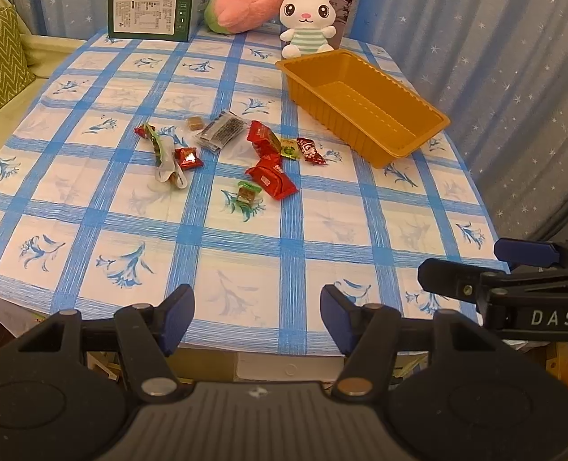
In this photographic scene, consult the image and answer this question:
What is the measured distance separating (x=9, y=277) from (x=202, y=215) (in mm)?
244

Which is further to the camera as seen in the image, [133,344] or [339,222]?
[339,222]

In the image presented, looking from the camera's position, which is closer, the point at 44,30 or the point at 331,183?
the point at 331,183

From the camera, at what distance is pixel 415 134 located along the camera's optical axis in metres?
0.59

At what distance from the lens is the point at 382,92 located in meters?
0.60

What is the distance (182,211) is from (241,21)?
532 mm

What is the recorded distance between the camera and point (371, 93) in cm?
61.8

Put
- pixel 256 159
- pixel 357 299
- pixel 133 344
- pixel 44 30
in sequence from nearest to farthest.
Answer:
pixel 133 344 → pixel 357 299 → pixel 256 159 → pixel 44 30

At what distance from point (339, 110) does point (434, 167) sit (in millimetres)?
213

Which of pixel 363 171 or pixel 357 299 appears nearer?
pixel 357 299

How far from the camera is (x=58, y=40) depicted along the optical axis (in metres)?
0.91

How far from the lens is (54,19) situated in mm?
958

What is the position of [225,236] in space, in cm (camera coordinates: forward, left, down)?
(37.5, 6.6, 0.7)

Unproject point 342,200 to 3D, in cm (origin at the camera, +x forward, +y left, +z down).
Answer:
(44.9, -7.9, -4.0)

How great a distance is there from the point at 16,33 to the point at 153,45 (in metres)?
0.85

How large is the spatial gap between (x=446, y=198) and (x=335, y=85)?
0.32 meters

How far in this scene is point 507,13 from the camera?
65.0cm

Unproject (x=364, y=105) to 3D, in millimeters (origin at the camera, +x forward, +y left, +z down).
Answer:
(612, -161, -242)

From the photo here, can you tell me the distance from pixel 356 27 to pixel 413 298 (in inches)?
33.67

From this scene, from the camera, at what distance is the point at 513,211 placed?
3.922ft

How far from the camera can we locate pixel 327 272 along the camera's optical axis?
0.38 meters

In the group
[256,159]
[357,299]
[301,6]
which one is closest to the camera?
[357,299]

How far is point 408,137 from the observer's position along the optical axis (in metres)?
0.58
